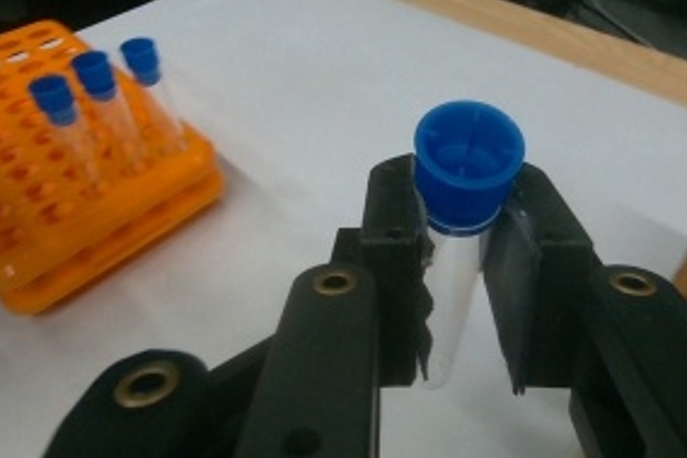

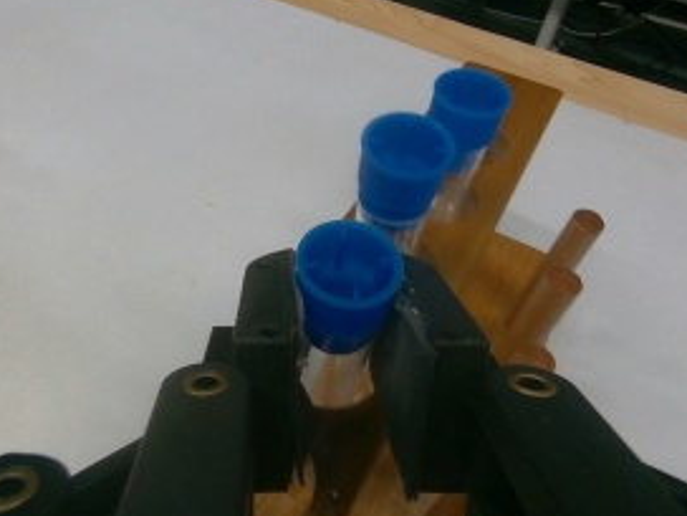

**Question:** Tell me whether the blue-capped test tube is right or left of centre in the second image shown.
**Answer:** right

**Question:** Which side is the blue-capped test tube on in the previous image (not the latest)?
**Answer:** left

